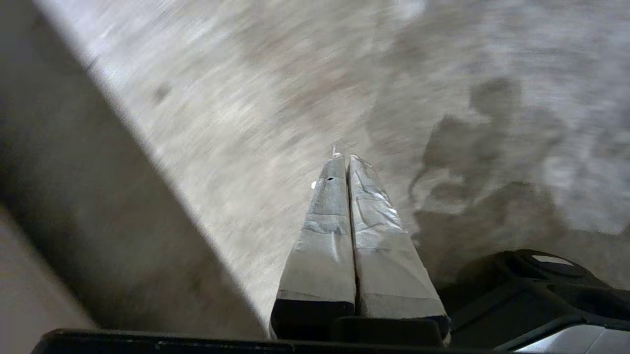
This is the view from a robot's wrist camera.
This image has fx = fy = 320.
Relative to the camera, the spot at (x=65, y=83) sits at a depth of 61.7 centimetres.
